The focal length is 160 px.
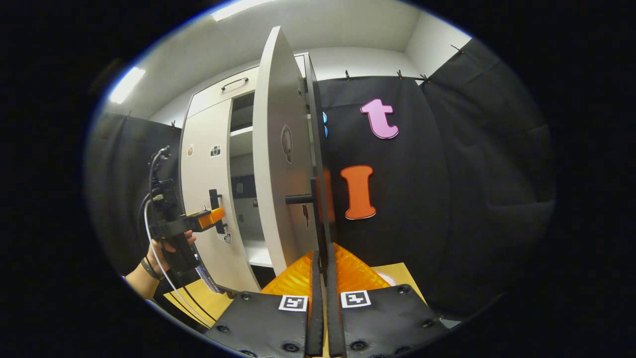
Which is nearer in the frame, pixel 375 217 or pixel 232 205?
pixel 232 205

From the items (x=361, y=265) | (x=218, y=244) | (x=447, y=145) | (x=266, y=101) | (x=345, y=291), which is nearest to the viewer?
(x=345, y=291)

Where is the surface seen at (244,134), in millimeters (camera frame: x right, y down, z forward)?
(-218, -163, 410)

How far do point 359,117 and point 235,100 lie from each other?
1.963 ft

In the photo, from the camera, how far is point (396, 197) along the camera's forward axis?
71.0 centimetres

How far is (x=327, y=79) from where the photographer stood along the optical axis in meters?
0.78

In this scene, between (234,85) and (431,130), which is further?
(431,130)

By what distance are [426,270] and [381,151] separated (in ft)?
2.69

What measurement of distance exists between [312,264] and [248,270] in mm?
411

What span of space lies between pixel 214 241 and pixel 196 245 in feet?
0.30

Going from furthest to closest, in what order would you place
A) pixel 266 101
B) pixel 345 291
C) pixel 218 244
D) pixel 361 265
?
pixel 218 244, pixel 266 101, pixel 361 265, pixel 345 291

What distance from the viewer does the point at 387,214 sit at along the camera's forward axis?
72.1 cm

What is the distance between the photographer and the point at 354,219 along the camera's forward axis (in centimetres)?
75.8

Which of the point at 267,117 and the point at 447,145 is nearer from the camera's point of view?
the point at 267,117

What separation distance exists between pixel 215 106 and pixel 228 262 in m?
0.58

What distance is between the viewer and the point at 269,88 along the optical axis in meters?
0.14

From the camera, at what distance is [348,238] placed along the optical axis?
767 mm

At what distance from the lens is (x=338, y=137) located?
2.515 ft

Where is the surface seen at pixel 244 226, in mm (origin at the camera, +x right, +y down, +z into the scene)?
(-377, 250, 715)

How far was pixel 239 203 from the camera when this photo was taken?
71.3cm

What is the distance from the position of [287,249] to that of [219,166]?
36.8cm

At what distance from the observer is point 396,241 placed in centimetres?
70.6

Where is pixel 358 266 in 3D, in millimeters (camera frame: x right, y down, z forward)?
(29, 70, 100)
